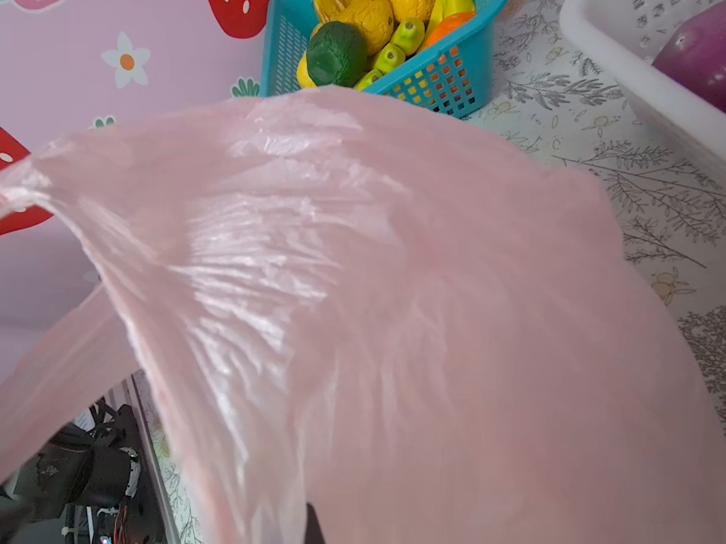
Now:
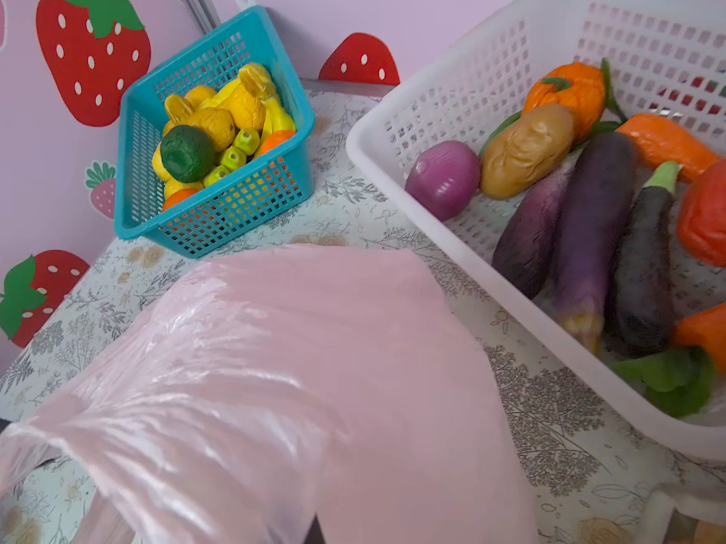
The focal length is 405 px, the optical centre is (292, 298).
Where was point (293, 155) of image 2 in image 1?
[471, 44]
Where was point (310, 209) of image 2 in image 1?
[483, 120]
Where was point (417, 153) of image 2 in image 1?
[675, 23]
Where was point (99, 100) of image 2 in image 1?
[246, 7]
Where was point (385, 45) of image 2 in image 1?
out of view
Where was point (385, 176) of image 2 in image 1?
[626, 56]
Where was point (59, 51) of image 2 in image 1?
out of view
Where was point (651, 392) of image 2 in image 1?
out of view
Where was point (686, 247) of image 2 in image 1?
out of view
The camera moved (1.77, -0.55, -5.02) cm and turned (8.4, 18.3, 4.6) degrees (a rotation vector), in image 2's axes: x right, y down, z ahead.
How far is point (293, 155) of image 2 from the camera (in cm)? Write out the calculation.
In image 1: (471, 44)
Lens distortion: small, but non-square pixels can throw off triangulation
Depth ~ 44.6 cm
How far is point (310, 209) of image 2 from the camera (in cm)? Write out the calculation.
In image 1: (483, 120)
Lens distortion: small, but non-square pixels can throw off triangulation
Depth ~ 51.5 cm
